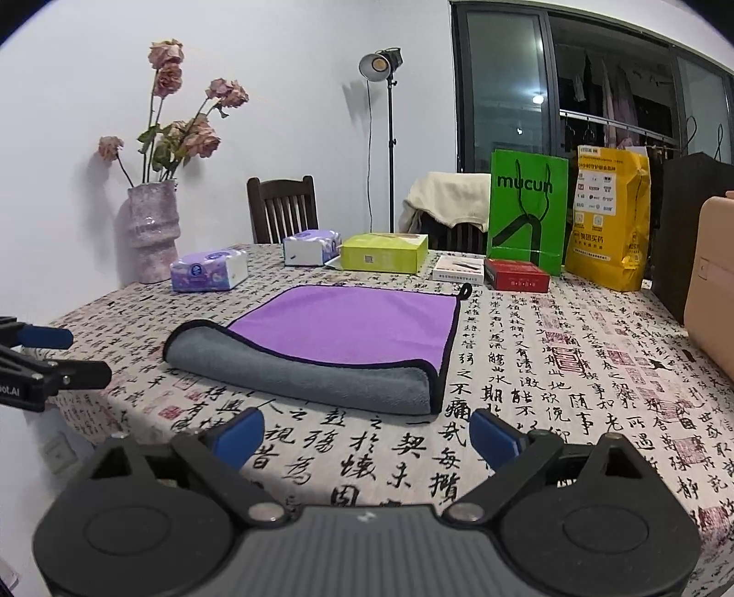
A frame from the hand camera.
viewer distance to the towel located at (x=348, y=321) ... 43.9 cm.
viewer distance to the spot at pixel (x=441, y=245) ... 154.6 cm.
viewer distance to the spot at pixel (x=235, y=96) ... 68.6 cm.
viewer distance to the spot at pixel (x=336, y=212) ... 173.1 cm.
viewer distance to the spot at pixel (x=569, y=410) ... 25.9 cm.
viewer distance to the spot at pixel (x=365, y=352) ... 36.0 cm.
